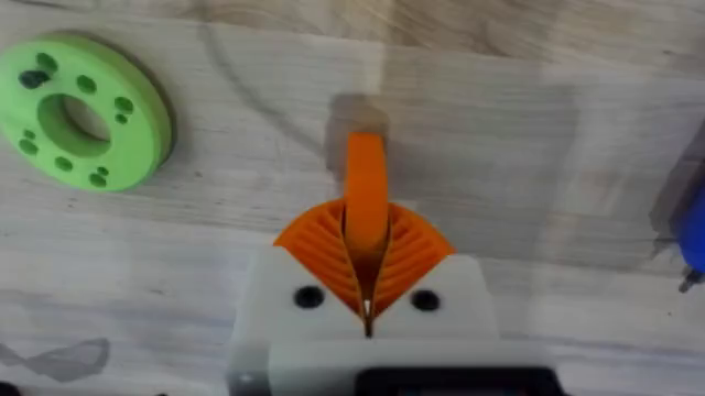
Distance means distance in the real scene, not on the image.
Please determine how far apart point (88, 43) and point (268, 24) are. Round it.
9 cm
Please determine how far apart point (182, 31) and point (485, 132) are. Round it.
17 cm
Please determine how far apart point (80, 340) and point (220, 164) are. Round it.
25 cm
What is the depth value of point (88, 43)? Round it.
20 cm
